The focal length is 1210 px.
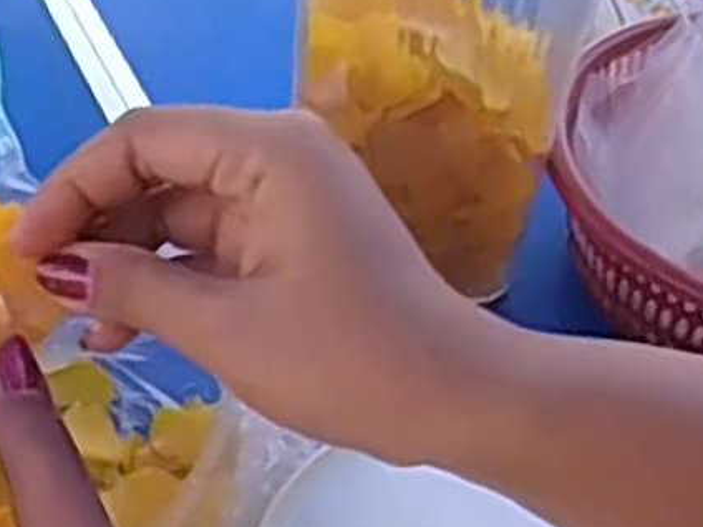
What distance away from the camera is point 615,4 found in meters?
0.601

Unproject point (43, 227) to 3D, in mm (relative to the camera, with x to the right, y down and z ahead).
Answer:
(-81, -9, 317)

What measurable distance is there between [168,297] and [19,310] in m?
0.052

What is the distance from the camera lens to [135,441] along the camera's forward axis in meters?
0.443

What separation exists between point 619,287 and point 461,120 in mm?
92

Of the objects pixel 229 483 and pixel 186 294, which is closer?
pixel 186 294

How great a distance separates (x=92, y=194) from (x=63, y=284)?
26 millimetres

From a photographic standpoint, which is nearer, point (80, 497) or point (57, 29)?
point (80, 497)

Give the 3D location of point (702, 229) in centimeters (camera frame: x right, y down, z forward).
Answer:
(12.7, -1.2, 44.5)

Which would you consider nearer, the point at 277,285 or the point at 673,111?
the point at 277,285

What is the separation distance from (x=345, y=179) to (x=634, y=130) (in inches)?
9.19

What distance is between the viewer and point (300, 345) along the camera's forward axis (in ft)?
0.935

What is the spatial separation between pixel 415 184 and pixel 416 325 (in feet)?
0.549

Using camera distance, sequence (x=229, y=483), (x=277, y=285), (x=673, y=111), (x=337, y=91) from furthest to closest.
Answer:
(x=673, y=111) → (x=337, y=91) → (x=229, y=483) → (x=277, y=285)

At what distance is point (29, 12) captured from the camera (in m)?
0.613

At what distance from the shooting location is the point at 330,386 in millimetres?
288

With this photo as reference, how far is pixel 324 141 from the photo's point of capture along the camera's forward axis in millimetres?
306

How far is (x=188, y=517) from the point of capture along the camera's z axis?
0.380 meters

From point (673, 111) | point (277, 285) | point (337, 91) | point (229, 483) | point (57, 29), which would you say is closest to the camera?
point (277, 285)

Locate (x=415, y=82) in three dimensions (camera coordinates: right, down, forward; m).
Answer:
(0.022, -0.062, 0.424)

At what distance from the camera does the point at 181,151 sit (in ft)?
1.000

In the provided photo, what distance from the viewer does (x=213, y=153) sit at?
0.985 ft
